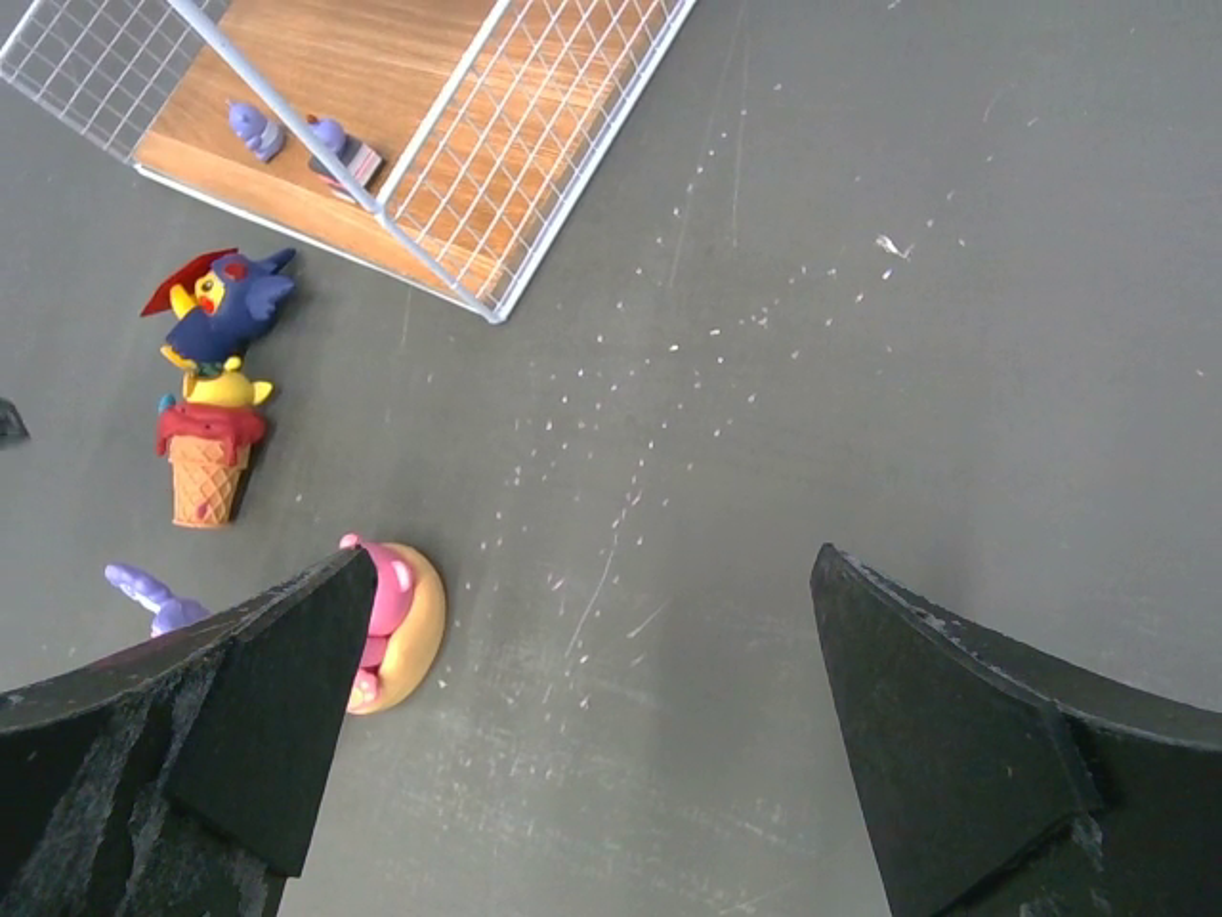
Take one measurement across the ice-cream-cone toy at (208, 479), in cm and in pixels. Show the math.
Actual span ≈ 5.3 cm
Endpoints: (205, 528), (213, 406)
Span in the image = √((213 − 205)² + (528 − 406)²) = 122 px
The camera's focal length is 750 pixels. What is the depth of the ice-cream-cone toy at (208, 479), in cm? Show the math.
Depth = focal length × actual span / span in the image = 750 × 5.3 / 122 = 32.6 cm
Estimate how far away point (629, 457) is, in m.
0.27
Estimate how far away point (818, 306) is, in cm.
25.9
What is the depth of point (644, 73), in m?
0.32
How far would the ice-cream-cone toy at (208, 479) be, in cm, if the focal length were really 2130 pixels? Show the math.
Depth = focal length × actual span / span in the image = 2130 × 5.3 / 122 = 92.5 cm
